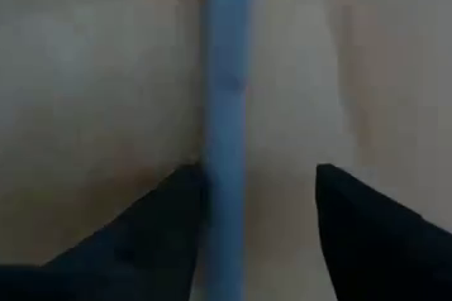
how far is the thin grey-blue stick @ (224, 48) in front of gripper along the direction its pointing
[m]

Estimated 0.017 metres.

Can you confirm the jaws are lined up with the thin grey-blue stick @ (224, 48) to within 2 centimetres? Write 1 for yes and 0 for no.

0

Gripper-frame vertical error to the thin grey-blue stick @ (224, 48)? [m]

You'd move 0.032 metres up.

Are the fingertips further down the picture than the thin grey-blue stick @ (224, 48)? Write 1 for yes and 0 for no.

1.

